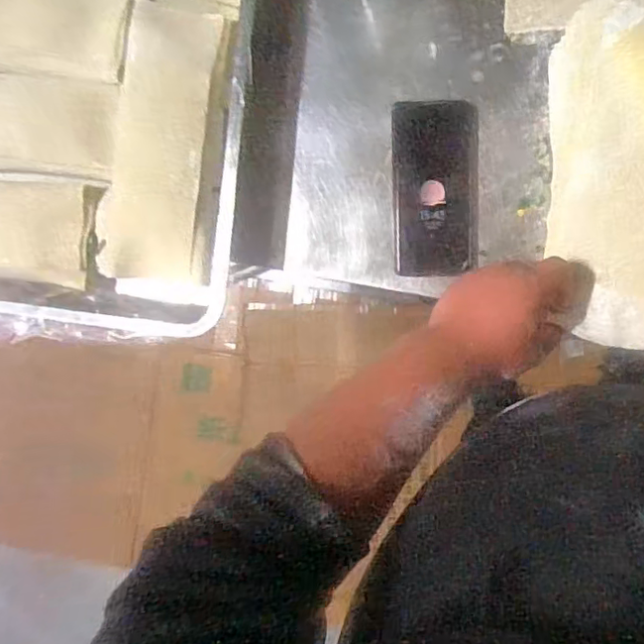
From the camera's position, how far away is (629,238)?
0.447 metres

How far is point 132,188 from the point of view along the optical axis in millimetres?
584

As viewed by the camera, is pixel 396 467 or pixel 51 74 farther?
pixel 51 74

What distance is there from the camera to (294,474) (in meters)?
0.350

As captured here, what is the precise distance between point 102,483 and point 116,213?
473 millimetres

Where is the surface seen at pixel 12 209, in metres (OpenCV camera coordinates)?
(-0.278, -0.108, 0.650)

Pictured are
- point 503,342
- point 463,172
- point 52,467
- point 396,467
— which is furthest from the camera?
point 52,467

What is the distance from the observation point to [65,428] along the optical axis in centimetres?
86.3

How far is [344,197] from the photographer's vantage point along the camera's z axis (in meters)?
0.584

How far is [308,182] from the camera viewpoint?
588 mm

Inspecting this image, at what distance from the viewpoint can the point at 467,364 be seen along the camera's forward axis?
40.6 centimetres

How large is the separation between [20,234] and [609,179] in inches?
21.90

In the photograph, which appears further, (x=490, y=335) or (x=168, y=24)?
(x=168, y=24)

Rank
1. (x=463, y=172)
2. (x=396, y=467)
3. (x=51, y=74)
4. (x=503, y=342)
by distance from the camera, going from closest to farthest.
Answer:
1. (x=396, y=467)
2. (x=503, y=342)
3. (x=463, y=172)
4. (x=51, y=74)

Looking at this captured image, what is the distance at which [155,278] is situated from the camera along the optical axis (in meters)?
0.601

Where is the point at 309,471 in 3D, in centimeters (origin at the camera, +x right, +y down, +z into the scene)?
(-0.1, 8.9, 35.5)

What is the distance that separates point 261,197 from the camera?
601 mm

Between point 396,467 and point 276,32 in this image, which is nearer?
point 396,467

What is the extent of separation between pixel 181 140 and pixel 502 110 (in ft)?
0.963

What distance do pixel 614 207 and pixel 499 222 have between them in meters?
0.115

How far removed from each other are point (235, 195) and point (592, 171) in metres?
0.317

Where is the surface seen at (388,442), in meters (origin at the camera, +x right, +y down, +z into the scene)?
(0.048, 0.077, 0.372)

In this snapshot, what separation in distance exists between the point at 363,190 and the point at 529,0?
0.235 meters
